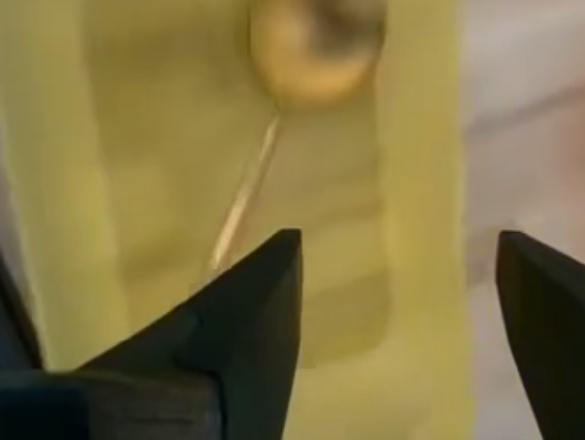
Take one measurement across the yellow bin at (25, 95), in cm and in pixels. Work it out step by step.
Actual size ≈ 17.7 cm
Edge pixels: (11, 192), (461, 174)
Size in pixels = √((461 - 11)² + (192 - 174)²) = 450 px
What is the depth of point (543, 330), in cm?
8.6
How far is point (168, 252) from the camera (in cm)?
22.9
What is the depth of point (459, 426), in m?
0.273
